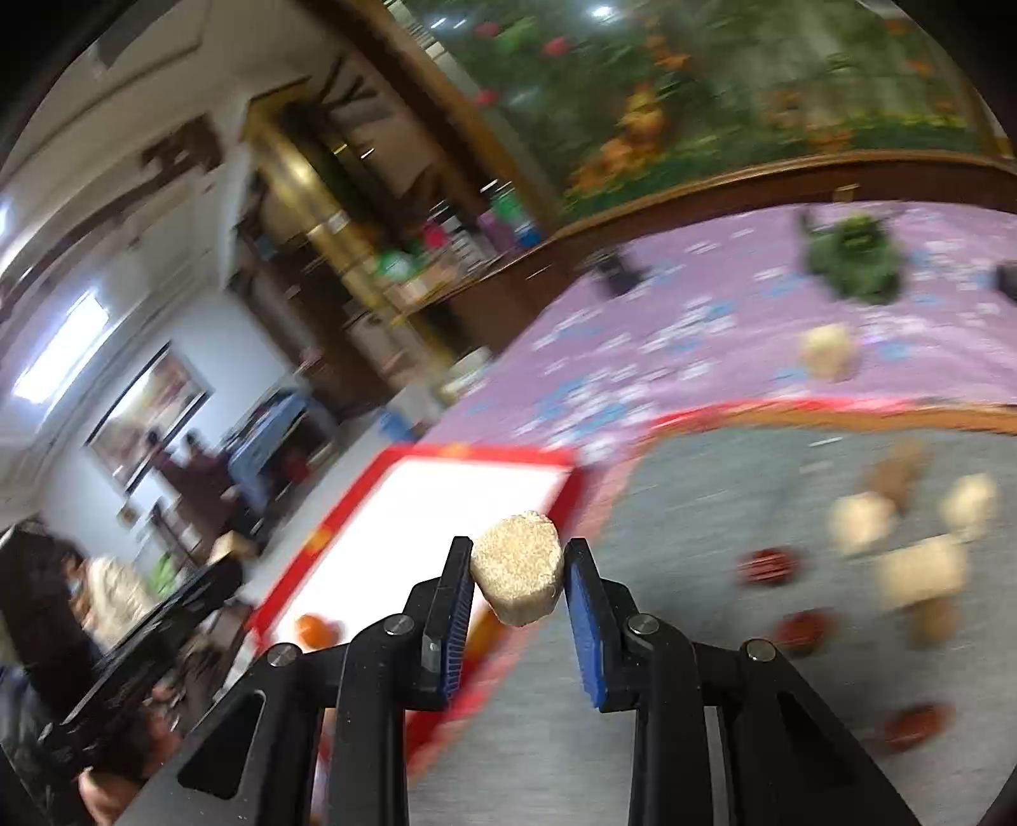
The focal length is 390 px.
need width of the tan grainy block at (517, 560)
[cm]
2.6 centimeters
How far back from the lens is the tan grainy block at (517, 560)? [cm]
10.8 centimeters
